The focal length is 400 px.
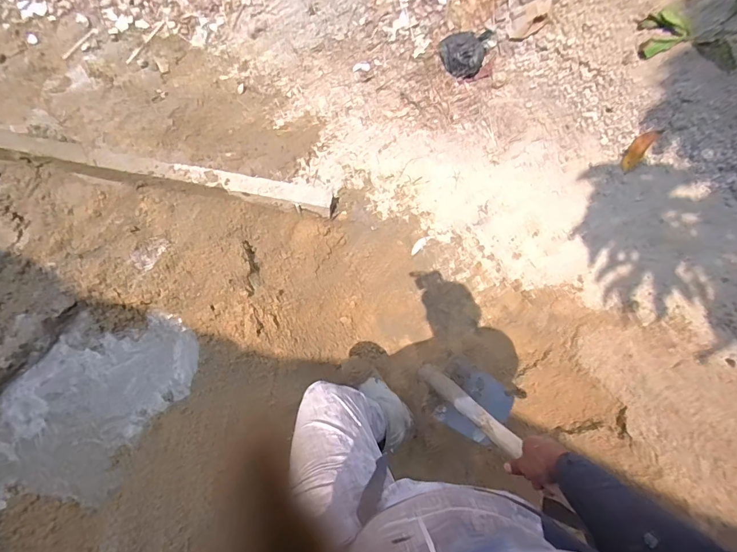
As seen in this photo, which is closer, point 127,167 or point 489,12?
point 127,167

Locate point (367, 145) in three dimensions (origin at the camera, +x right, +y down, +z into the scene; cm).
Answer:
(-0.8, -52.0, 161.1)

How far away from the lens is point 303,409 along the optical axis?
29.62 inches

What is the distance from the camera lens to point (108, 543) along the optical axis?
3.308 feet

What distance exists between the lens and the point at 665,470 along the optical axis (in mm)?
1034

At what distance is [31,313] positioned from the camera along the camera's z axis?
3.816 feet

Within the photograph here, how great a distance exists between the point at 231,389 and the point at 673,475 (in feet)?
3.835

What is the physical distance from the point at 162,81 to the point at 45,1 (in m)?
0.721

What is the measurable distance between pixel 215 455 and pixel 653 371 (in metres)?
1.339

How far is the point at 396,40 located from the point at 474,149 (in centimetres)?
59.6

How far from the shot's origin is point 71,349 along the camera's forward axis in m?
1.176

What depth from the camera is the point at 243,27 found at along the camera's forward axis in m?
1.763

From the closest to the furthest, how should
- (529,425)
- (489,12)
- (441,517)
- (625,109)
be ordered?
(441,517) < (529,425) < (625,109) < (489,12)

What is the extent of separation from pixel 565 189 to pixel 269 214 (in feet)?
3.714

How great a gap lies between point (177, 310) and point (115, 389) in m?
0.290

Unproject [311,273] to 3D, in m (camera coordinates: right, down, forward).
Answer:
(-0.198, -0.010, 1.385)

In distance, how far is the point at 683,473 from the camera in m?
1.034

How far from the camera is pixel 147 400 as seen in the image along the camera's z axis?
116.7 cm

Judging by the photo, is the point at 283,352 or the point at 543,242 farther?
the point at 543,242

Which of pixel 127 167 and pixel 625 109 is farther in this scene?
pixel 625 109

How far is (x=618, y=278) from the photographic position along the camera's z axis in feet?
4.936

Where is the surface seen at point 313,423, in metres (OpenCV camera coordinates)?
(-0.097, 0.256, 0.699)

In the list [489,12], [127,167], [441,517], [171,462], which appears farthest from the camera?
[489,12]
